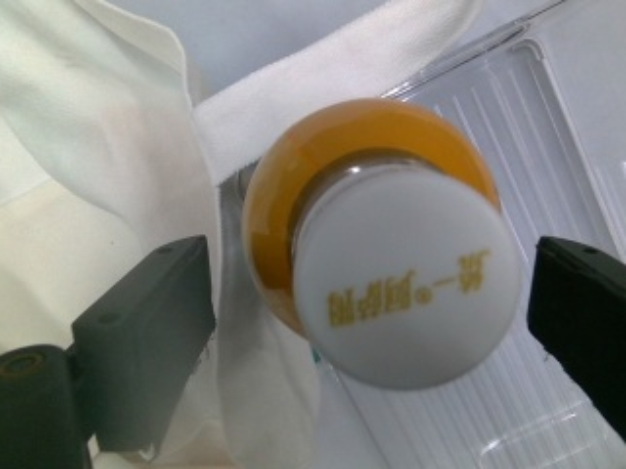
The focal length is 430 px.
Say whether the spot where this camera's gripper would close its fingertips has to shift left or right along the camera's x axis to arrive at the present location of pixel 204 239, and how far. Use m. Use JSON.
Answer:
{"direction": "left", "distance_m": 0.039}

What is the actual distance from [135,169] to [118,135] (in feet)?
0.042

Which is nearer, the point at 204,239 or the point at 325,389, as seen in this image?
the point at 204,239

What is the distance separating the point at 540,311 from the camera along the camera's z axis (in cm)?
9.3

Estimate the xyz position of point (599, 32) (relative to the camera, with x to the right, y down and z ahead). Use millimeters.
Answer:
(145, -103, 207)

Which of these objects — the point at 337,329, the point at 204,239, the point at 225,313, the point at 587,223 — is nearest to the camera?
the point at 337,329

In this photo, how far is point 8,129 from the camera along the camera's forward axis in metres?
0.225

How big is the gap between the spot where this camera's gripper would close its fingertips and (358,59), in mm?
62

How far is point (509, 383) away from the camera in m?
0.238

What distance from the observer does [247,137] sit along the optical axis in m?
0.131

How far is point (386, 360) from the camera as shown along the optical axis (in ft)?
0.199

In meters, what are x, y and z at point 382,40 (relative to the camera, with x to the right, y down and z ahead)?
(0.021, -0.059, 0.128)

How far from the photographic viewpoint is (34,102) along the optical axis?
6.26 inches

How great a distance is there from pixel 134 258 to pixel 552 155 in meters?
0.229

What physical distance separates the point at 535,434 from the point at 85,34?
1.008 ft

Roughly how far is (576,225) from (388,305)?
21.0 centimetres

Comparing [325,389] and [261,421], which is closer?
[261,421]

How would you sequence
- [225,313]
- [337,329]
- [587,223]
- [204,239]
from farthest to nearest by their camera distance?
[587,223], [225,313], [204,239], [337,329]

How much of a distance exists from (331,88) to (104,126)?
82mm

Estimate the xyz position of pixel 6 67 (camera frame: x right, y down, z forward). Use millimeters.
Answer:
(-107, -59, 154)

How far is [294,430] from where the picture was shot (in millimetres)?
164

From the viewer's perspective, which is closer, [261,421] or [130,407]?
[130,407]

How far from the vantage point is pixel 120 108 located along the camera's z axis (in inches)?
6.08

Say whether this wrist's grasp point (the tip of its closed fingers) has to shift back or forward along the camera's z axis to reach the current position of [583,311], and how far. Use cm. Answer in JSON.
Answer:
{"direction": "back", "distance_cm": 3.2}

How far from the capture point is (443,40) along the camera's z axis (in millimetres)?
135

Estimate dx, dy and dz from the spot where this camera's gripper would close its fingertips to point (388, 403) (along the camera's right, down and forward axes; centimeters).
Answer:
(2.9, 9.1, 13.1)

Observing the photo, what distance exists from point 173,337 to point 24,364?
0.077 feet
